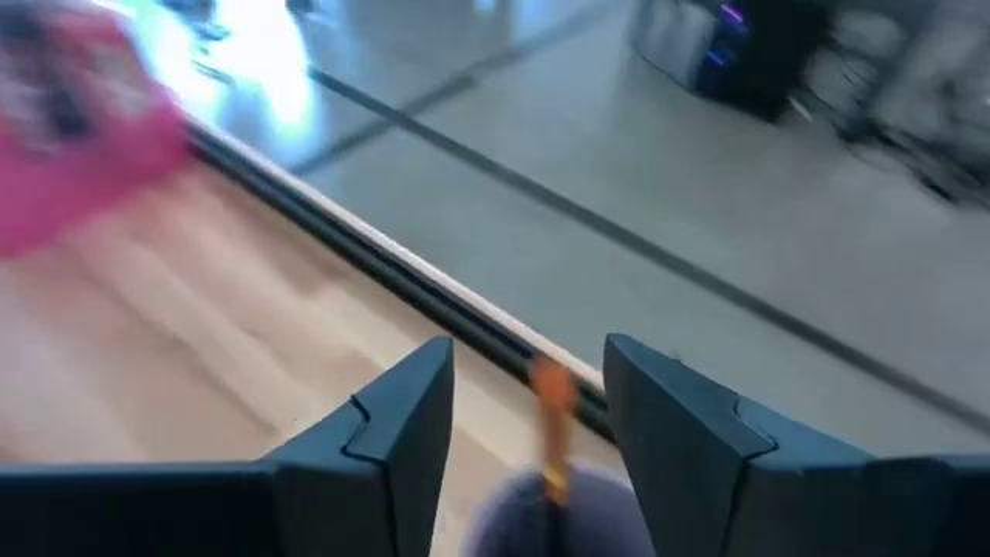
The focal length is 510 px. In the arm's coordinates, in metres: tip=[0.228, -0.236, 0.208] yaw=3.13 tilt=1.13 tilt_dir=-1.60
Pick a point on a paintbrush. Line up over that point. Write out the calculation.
Paintbrush: at (551, 379)
Going straight down, the gripper lands at: (510, 504)
Gap right in the picture ≈ 0.012 m
Gap up in the picture ≈ 0.026 m
Picture right, in the arm's axes = (cos(yaw), sin(yaw)) = (cos(3.13), sin(3.13)) = (-1.000, 0.012)
Picture up, in the arm's axes = (-sin(yaw), cos(yaw)) = (-0.012, -1.000)
Move = gap right × picture right + gap up × picture up = 0.012 × (-1.000, 0.012) + 0.026 × (-0.012, -1.000) = (-0.012, -0.026) m
Target = tip + move = (0.228, -0.236) + (-0.012, -0.026) = (0.216, -0.262) m
Distance to move = √((-0.012)² + (-0.026)²) = 0.029 m
Lined up before moving (within 0.02 m)? 0.029 ≥ 0.02, so no
